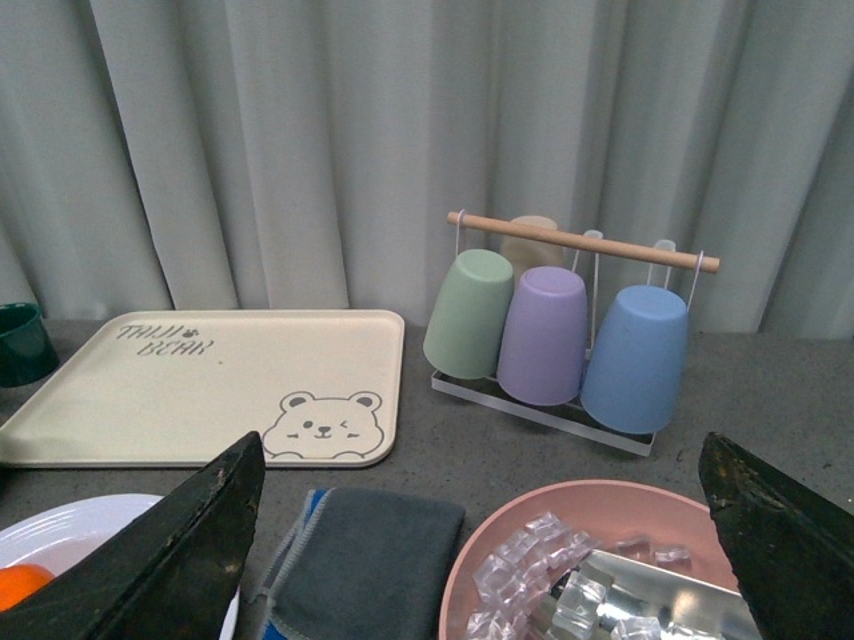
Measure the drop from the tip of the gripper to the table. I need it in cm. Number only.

28.1

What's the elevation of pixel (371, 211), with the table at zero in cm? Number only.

15.4

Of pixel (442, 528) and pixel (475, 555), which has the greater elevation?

pixel (475, 555)

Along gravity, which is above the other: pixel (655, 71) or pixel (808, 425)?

pixel (655, 71)

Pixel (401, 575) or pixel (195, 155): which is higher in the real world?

pixel (195, 155)

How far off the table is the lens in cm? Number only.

35.0

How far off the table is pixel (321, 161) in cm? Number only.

21.5

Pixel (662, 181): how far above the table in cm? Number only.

19.4

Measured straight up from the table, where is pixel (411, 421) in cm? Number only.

0.0

